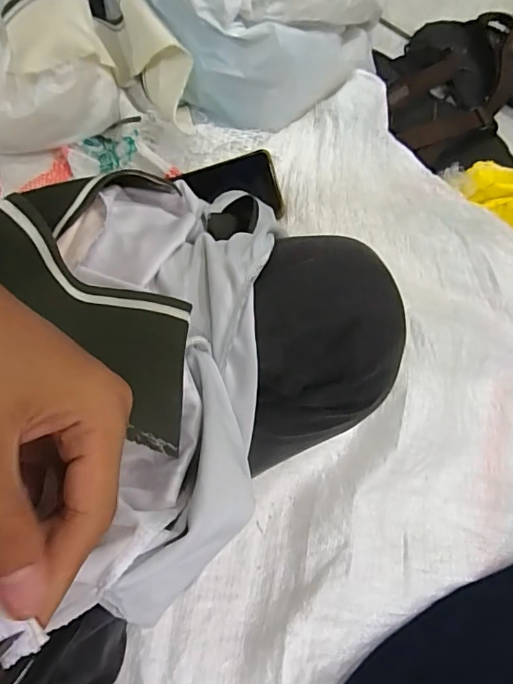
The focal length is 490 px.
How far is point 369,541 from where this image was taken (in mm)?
416

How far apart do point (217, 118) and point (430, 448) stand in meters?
0.418

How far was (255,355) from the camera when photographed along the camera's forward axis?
0.897ft

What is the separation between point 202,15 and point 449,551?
547 mm

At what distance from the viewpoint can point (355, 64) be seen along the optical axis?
0.548 metres

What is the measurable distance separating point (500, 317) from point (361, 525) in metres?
0.258

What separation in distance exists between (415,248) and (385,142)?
0.482ft

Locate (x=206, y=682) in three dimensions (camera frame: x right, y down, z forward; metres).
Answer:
(-0.044, 0.291, 0.395)

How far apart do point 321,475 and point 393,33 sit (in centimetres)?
60.6

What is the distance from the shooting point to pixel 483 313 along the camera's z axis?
510 mm

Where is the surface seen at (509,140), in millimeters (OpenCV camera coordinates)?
(321, -252, 662)

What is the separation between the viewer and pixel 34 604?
0.506 ft

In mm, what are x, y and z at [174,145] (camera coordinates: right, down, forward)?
(-90, -203, 531)

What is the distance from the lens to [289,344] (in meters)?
0.271

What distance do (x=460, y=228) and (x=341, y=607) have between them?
393 millimetres

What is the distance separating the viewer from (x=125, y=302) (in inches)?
11.00

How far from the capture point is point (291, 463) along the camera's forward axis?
45.7 centimetres

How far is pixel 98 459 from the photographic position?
177mm
